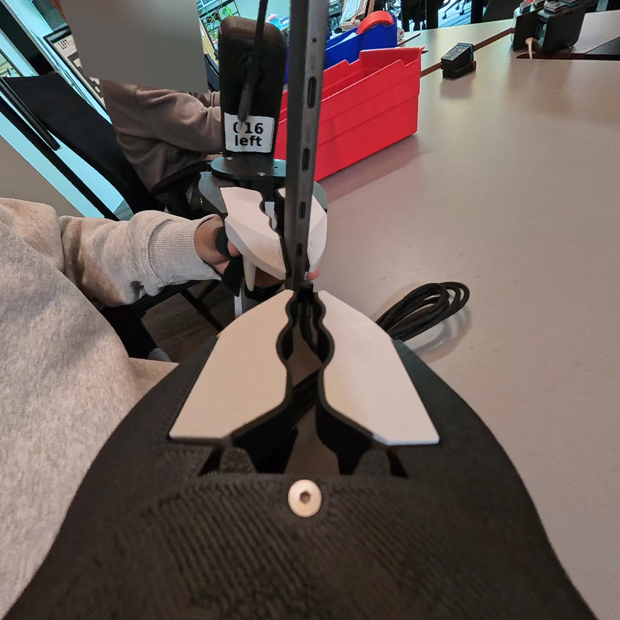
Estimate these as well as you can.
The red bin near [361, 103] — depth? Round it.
~39cm
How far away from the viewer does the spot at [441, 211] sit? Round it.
~30cm
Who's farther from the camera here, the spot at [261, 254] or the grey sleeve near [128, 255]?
the grey sleeve near [128, 255]
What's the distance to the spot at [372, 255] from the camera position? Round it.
~29cm
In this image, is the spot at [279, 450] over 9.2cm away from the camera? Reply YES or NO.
YES
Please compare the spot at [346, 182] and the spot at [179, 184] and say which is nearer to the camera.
the spot at [346, 182]
